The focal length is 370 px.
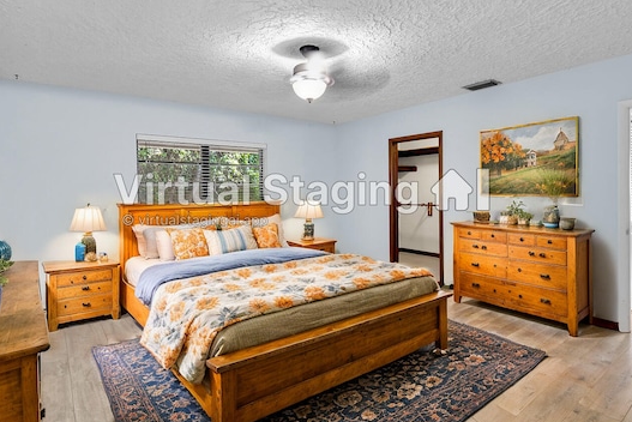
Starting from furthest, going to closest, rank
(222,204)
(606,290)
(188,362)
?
(222,204)
(606,290)
(188,362)

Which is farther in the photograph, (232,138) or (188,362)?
(232,138)

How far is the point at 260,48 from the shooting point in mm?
2889

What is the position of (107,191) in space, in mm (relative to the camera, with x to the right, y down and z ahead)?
(-2366, -228, 4120)

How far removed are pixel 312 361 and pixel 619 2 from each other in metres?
2.92

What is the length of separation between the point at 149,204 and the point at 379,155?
3.28 meters

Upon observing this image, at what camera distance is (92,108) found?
398 centimetres

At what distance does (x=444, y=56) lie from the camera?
319cm

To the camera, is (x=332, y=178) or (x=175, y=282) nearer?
(x=175, y=282)

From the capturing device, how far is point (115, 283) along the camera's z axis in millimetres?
3789

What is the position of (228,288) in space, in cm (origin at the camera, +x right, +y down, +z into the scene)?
(-63, 55, 268)

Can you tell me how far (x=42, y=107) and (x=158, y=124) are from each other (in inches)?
45.5

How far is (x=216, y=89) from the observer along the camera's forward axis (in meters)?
3.99

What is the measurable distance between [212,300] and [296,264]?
4.05ft

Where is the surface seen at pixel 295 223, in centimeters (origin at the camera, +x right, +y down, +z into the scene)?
(-32, 19, 574)

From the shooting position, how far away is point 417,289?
305 centimetres

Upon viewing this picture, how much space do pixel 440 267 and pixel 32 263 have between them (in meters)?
4.44

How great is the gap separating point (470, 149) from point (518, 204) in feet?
2.79

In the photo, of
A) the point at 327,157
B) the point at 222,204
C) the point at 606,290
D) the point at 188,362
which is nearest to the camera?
the point at 188,362

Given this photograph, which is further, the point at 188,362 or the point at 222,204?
the point at 222,204

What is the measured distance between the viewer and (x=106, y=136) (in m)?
4.08

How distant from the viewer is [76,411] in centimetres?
227

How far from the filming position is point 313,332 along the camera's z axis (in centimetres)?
232
